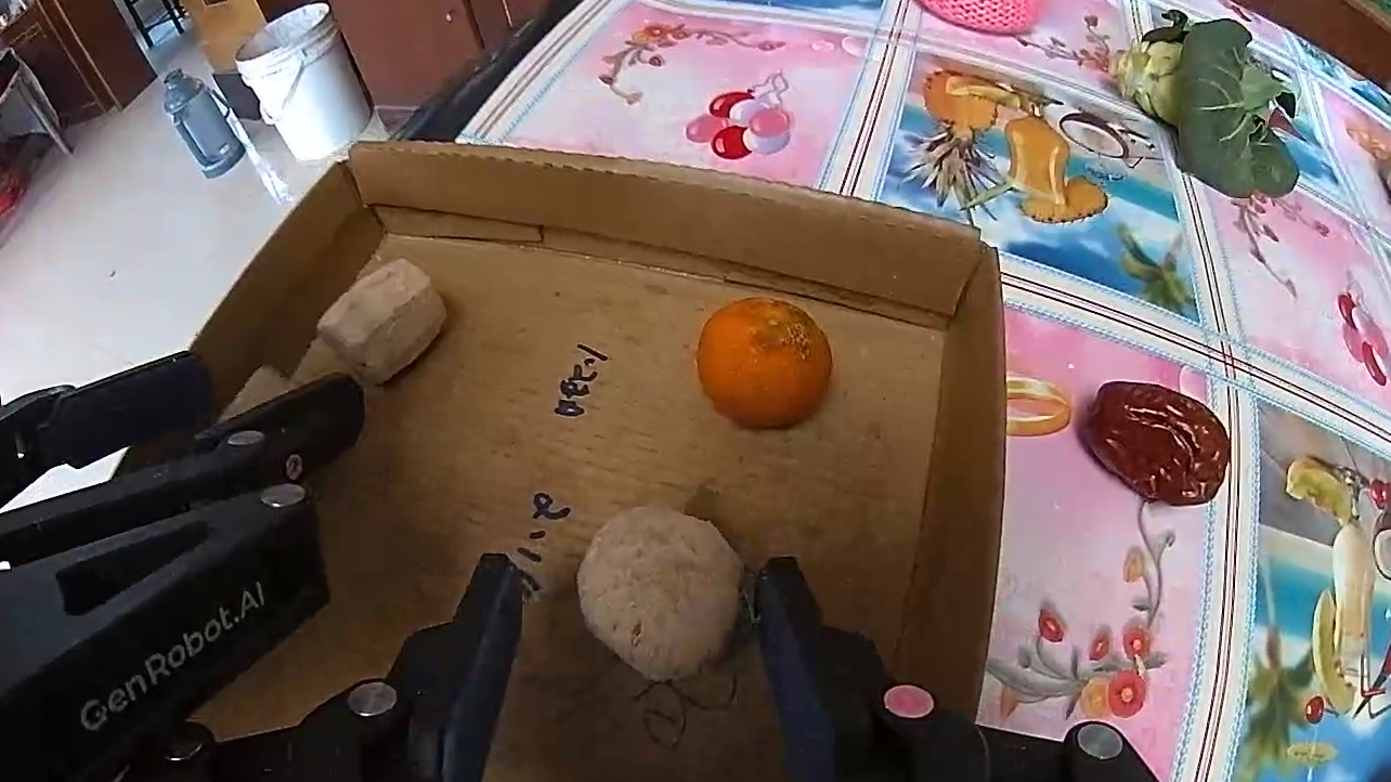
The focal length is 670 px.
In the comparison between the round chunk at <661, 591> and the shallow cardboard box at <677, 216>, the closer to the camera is the round chunk.
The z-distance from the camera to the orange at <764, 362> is 14.8 centimeters.
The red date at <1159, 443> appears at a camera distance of 12.9 centimeters.
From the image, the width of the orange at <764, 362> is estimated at 3.3 centimeters.
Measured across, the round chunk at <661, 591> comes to 3.3 centimeters.
